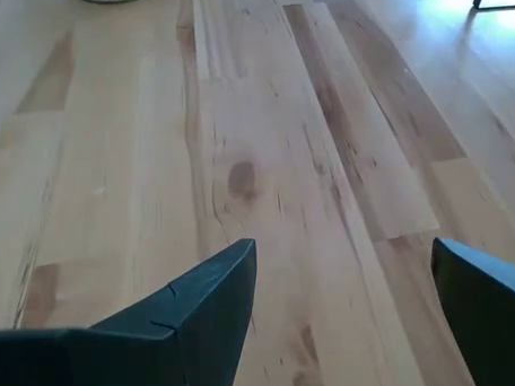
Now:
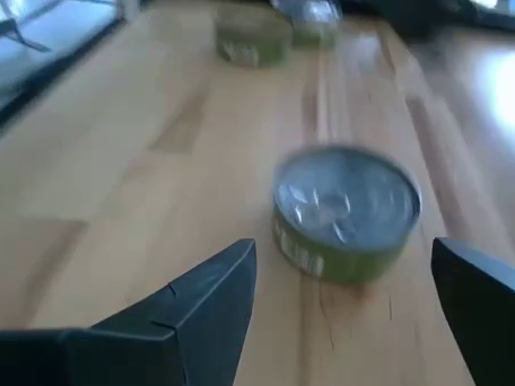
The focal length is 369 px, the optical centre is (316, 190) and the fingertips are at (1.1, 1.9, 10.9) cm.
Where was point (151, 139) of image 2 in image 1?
[18, 100]
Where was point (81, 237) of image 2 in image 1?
out of view
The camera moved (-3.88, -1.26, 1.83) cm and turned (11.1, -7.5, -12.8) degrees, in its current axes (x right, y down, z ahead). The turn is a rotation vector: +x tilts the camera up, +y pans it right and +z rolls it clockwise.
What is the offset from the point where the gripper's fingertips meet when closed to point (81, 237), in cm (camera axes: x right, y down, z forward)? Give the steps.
Same point in image 1: out of view, so can't triangulate
Estimated depth ≈ 20.5 cm
Right of the camera = (x - centre x) * depth / focal length = (81 - 316) * 20.5 / 369 = -13.1 cm
Down from the camera = (y - centre y) * depth / focal length = (237 - 190) * 20.5 / 369 = 2.6 cm
From the fingertips = (right, down, depth) - fingertips = (-13.1, 2.6, 20.5) - (1.1, 1.9, 10.9) = (-14.2, 0.7, 9.6) cm
Between the fingers? no
